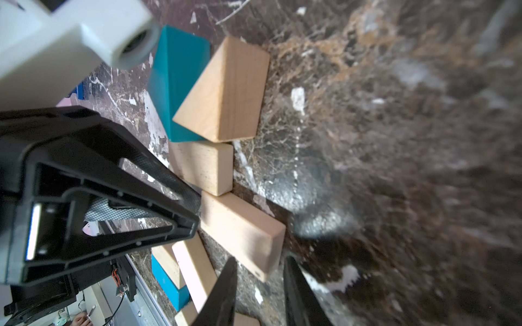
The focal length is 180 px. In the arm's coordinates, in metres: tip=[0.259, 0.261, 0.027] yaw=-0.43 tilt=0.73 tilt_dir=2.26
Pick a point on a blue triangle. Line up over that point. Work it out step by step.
Blue triangle: pixel (178, 84)
Where the gripper would land: (263, 265)
Offset right in the picture ≈ -0.052 m
Offset up in the picture ≈ 0.090 m
Picture right, in the arm's axes = (cos(yaw), sin(yaw)) = (cos(-0.43), sin(-0.43)) = (0.909, -0.417)
Picture up, in the arm's axes = (-sin(yaw), cos(yaw)) = (0.417, 0.909)
Move = offset right × picture right + offset up × picture up = -0.052 × (0.909, -0.417) + 0.090 × (0.417, 0.909) = (-0.010, 0.103) m
Target = tip + move = (0.259, 0.261) + (-0.010, 0.103) = (0.249, 0.364) m
Distance to move = √((-0.010)² + 0.103²) = 0.103 m
Lined up to begin with (within 0.02 m)? 0.103 ≥ 0.02, so no
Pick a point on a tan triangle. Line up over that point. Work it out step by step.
Tan triangle: pixel (226, 93)
Where the gripper would land: (263, 265)
Offset right in the picture ≈ -0.009 m
Offset up in the picture ≈ 0.080 m
Picture right, in the arm's axes = (cos(yaw), sin(yaw)) = (cos(-0.43), sin(-0.43)) = (0.909, -0.417)
Picture up, in the arm's axes = (-sin(yaw), cos(yaw)) = (0.417, 0.909)
Move = offset right × picture right + offset up × picture up = -0.009 × (0.909, -0.417) + 0.080 × (0.417, 0.909) = (0.025, 0.076) m
Target = tip + move = (0.259, 0.261) + (0.025, 0.076) = (0.284, 0.337) m
Distance to move = √(0.025² + 0.076²) = 0.080 m
Lined up to begin with (within 0.02 m)? 0.080 ≥ 0.02, so no
